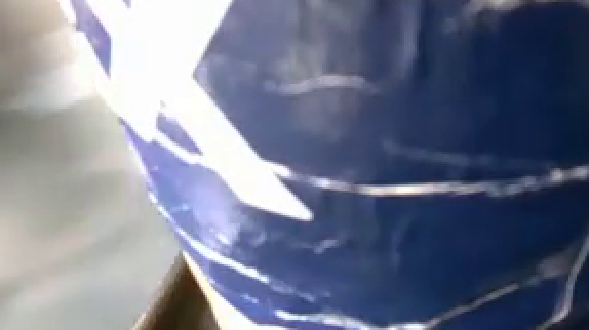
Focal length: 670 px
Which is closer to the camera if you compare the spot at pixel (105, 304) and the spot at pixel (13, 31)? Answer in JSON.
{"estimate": "spot at pixel (105, 304)"}
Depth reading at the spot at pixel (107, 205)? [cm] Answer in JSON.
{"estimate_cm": 26.9}
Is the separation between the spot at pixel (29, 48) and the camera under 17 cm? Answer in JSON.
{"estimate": false}
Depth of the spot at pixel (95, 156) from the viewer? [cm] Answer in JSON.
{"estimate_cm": 28.8}
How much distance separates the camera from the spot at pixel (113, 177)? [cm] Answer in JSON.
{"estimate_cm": 28.0}
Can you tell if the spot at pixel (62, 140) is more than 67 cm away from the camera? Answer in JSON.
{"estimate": false}
